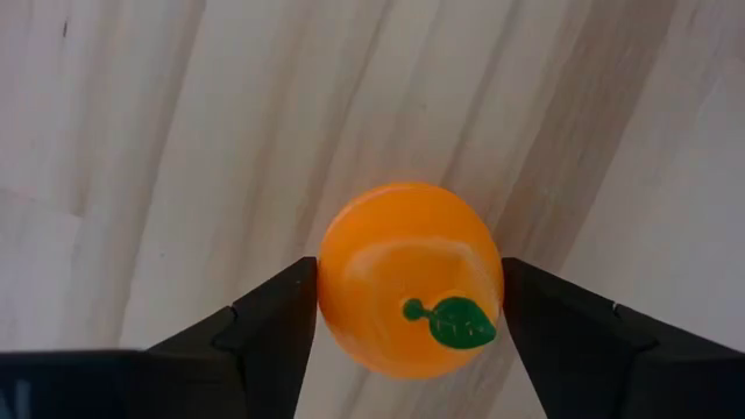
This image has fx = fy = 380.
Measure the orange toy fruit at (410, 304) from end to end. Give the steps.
Actual size ≈ 4.8 cm
Edges: (410, 183), (410, 377)
Apparent size = 377 − 183 = 194 px
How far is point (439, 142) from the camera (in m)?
0.122
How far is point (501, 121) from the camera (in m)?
0.121
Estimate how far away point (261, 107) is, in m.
0.121
